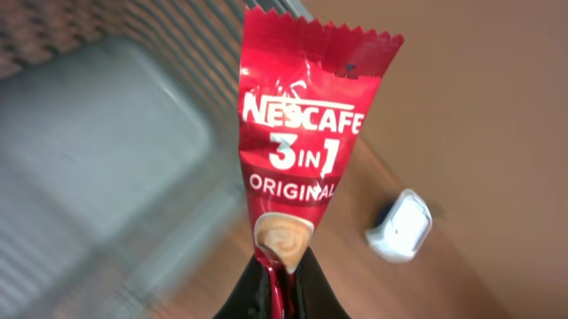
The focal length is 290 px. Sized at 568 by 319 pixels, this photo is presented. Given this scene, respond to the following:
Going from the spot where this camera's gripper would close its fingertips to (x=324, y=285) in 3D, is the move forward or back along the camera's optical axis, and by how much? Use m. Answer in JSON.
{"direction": "back", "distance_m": 0.027}

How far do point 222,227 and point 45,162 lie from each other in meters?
0.248

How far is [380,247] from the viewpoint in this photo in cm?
61.0

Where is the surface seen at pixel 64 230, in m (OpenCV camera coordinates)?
(-0.262, 0.084, 0.339)

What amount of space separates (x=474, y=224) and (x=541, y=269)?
0.167m

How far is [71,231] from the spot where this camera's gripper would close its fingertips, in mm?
359

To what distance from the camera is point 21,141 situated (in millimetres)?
334

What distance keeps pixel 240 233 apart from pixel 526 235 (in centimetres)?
59.8

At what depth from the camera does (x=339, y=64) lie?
0.214 ft

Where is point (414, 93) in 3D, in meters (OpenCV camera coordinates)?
(0.240, -0.125, 0.534)

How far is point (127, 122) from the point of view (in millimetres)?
396

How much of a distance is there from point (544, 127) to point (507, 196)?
0.581 ft

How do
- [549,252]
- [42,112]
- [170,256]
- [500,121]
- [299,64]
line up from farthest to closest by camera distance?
[549,252]
[500,121]
[170,256]
[42,112]
[299,64]

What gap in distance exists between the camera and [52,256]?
328mm

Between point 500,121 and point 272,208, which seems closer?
point 272,208

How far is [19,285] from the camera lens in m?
0.307

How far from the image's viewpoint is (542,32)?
37.1 cm

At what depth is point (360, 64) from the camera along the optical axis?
65mm

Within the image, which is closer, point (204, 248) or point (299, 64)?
point (299, 64)

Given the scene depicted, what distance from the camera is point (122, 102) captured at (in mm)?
397

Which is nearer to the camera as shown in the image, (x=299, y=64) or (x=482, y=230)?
(x=299, y=64)

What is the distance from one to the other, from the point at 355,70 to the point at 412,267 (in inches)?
28.88

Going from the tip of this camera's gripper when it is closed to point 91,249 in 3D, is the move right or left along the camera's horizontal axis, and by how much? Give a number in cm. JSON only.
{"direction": "left", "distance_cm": 23.7}

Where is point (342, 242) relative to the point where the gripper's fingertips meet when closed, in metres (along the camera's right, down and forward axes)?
(0.118, 0.134, 0.495)

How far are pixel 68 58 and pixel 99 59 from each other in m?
0.035

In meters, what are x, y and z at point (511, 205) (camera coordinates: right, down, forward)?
(0.455, 0.090, 0.572)

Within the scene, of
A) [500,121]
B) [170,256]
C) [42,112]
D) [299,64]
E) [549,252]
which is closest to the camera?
[299,64]
